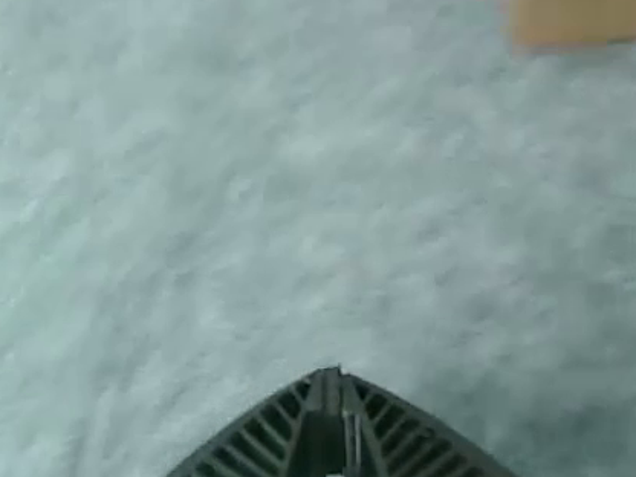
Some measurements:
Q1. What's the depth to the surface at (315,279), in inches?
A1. Its depth is about 8.2 inches.

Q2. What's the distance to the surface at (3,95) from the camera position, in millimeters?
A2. The depth is 269 millimeters.

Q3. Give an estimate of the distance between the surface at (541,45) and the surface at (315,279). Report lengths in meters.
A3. 0.119 meters or so.

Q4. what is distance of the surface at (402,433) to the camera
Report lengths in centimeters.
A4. 10.8 centimeters from the camera.

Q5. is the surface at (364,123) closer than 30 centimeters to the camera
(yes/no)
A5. yes

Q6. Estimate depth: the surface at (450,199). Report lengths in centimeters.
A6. Looks like 21.6 centimeters.

